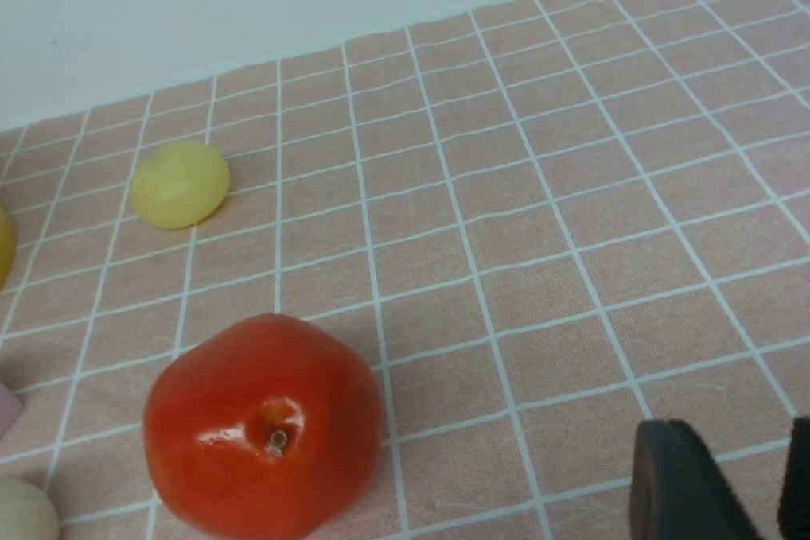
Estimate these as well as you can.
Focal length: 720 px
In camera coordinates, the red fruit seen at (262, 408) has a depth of 21.6 cm.
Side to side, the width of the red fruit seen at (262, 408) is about 7.6 cm.
